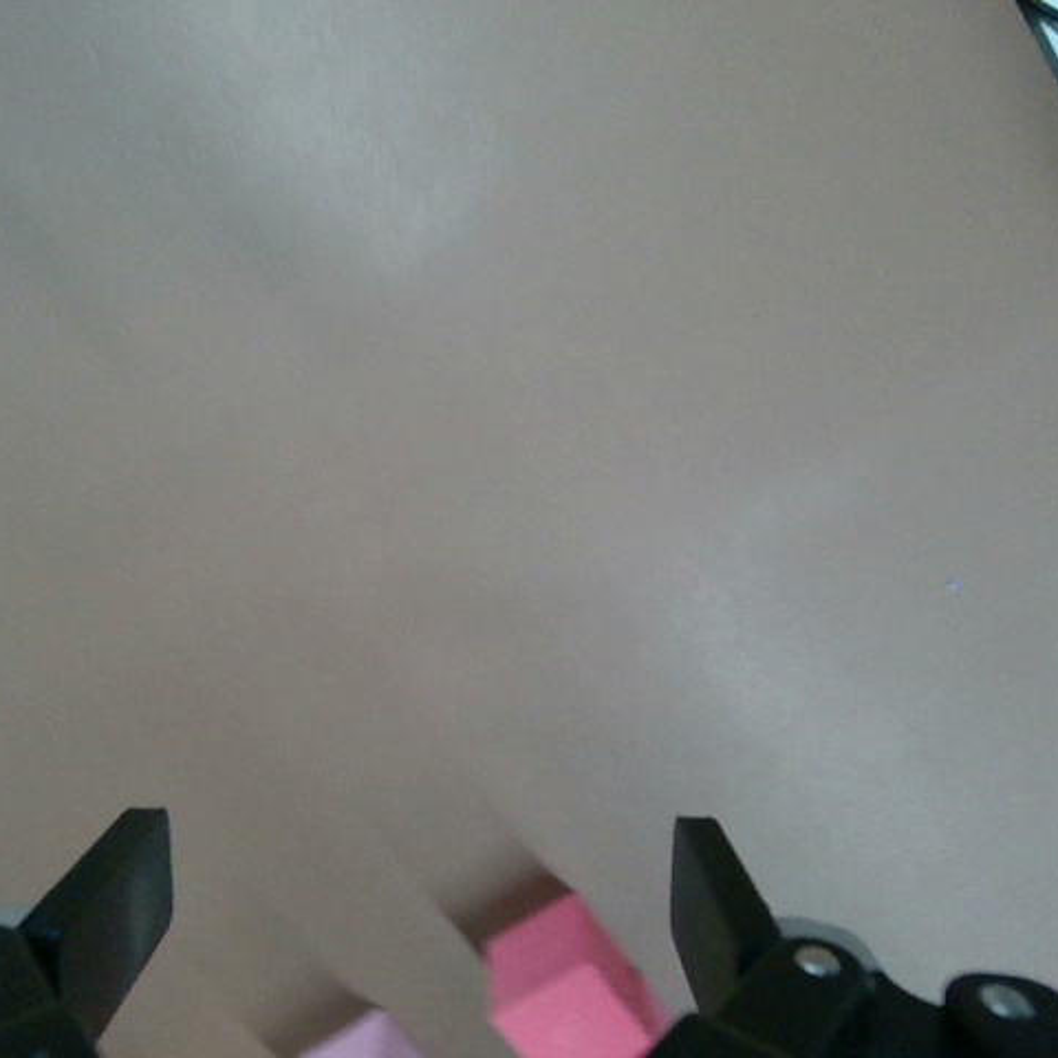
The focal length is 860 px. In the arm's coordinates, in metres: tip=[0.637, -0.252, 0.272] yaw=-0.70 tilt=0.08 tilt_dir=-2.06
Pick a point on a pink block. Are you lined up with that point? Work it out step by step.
Pink block: pixel (569, 997)
Going straight down, the gripper lands at: (447, 569)
Offset right in the picture ≈ 0.057 m
Offset up in the picture ≈ -0.202 m
Picture right, in the arm's axes = (cos(yaw), sin(yaw)) = (cos(-0.70), sin(-0.70)) = (0.765, -0.644)
Picture up, in the arm's axes = (-sin(yaw), cos(yaw)) = (0.644, 0.765)
Move = offset right × picture right + offset up × picture up = 0.057 × (0.765, -0.644) + (-0.202) × (0.644, 0.765) = (-0.086, -0.191) m
Target = tip + move = (0.637, -0.252) + (-0.086, -0.191) = (0.551, -0.443) m
Distance to move = √((-0.086)² + (-0.191)²) = 0.209 m
Lined up (within 0.02 m)? 0.209 ≥ 0.02, so no
